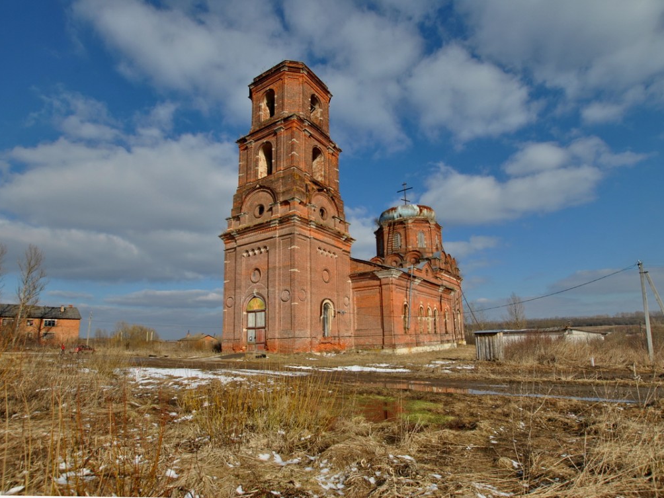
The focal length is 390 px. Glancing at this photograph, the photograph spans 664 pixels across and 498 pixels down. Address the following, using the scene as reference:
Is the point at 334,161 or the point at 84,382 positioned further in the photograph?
the point at 334,161

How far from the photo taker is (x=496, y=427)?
5.82m

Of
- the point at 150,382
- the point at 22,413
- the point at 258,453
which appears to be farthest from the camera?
the point at 150,382

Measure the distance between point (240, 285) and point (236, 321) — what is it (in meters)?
2.42

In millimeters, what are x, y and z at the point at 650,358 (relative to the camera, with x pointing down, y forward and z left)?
(4187, 14560, -12240)

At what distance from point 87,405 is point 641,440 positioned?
7.09 m

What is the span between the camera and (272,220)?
84.3 feet

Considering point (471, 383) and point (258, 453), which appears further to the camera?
point (471, 383)

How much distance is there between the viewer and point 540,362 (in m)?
16.1

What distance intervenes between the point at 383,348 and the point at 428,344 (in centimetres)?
724

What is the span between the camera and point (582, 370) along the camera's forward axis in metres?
13.9

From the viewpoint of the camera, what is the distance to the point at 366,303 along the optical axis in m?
29.4

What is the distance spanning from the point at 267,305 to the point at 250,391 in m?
18.9

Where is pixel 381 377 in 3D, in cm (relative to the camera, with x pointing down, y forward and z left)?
(436, 1317, -171)

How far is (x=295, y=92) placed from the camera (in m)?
28.5

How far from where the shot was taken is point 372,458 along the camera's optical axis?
4.30 meters

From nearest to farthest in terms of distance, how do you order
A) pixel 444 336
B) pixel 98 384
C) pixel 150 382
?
pixel 98 384 → pixel 150 382 → pixel 444 336

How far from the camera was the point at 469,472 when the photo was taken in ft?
13.2

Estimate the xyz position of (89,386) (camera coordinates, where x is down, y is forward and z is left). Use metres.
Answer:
(2.42, 6.99, 4.26)

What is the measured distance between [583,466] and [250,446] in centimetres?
362

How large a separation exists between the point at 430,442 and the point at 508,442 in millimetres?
1086

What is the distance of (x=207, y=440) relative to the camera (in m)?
4.96

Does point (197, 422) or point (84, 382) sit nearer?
point (197, 422)
